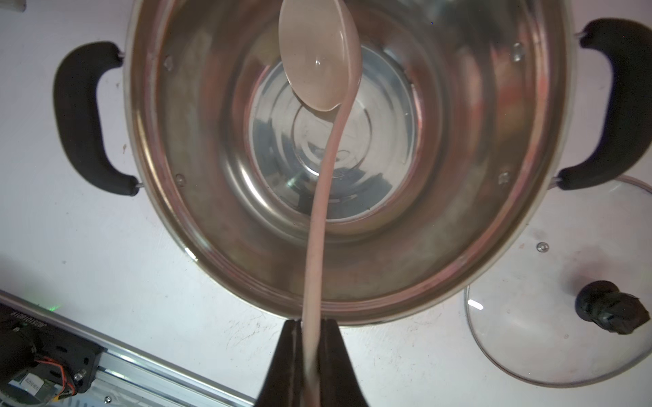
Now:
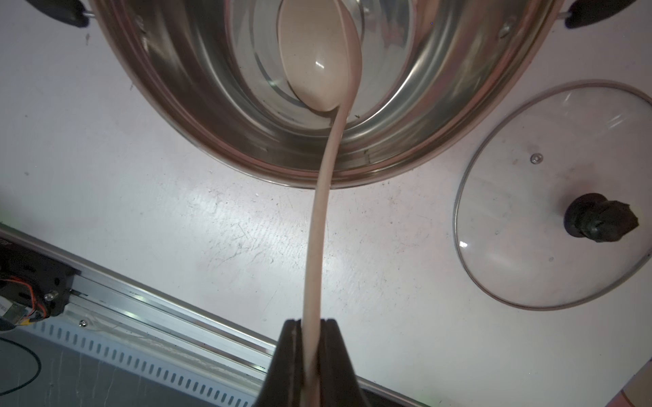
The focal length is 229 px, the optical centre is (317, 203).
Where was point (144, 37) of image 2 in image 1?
[183, 190]
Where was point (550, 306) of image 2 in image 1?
[569, 382]
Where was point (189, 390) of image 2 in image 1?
out of view
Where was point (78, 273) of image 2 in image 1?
[105, 350]
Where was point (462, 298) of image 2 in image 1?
[477, 374]
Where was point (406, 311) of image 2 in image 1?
[422, 387]
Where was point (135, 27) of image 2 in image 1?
[176, 184]
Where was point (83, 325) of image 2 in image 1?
[107, 401]
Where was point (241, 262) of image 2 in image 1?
[259, 340]
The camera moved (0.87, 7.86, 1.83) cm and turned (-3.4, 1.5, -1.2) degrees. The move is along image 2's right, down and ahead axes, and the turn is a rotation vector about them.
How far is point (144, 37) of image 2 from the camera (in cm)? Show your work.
Same point in image 1: (183, 190)
Lens distortion: small, but non-square pixels can throw off triangulation
Depth by eye ≈ 14.7 cm
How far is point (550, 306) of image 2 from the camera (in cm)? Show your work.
Same point in image 1: (569, 382)
Lens distortion: small, but non-square pixels can throw off triangulation
Depth by eye ≈ 29.6 cm
